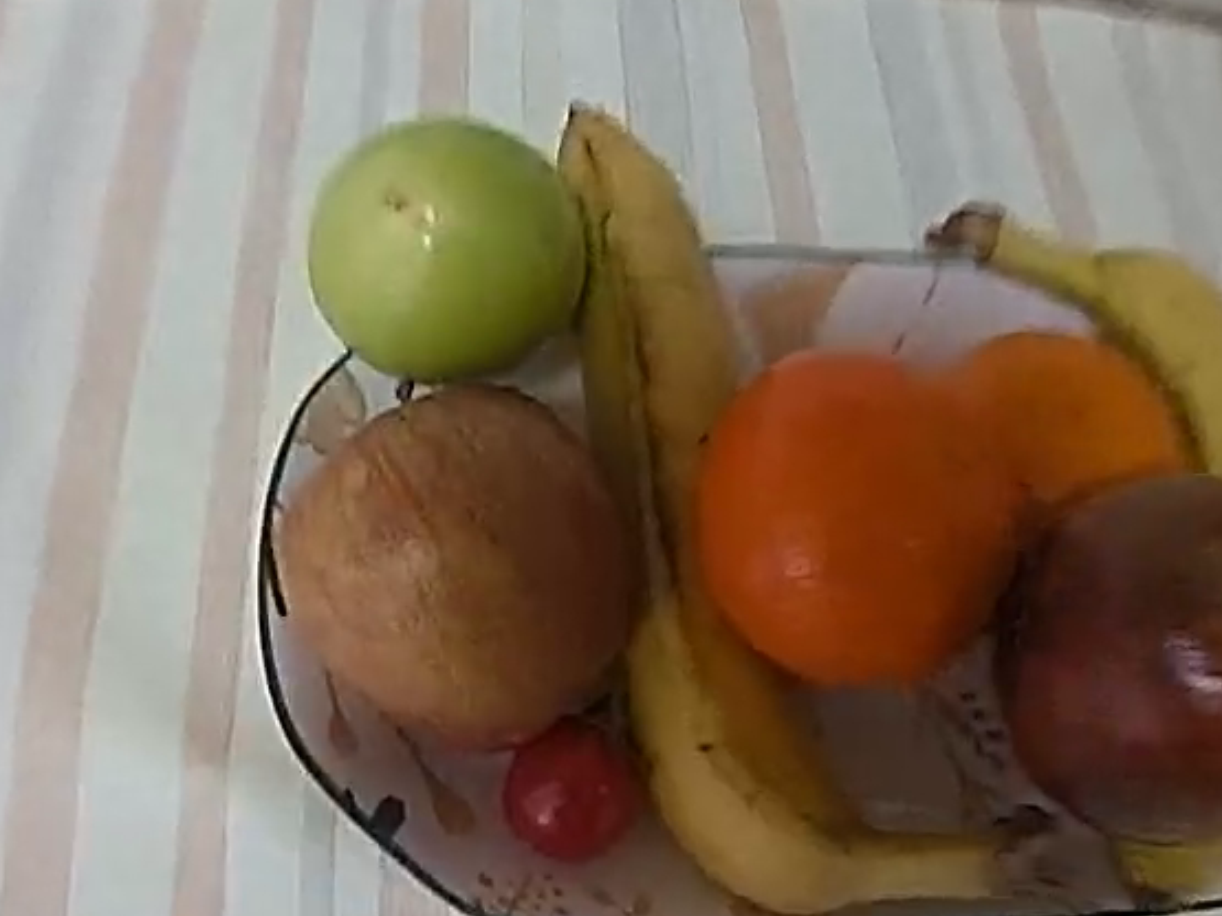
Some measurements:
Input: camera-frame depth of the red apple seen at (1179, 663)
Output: 19.4 centimetres
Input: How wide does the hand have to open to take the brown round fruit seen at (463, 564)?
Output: 6.0 centimetres
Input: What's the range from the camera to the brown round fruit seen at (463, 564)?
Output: 22.9 centimetres
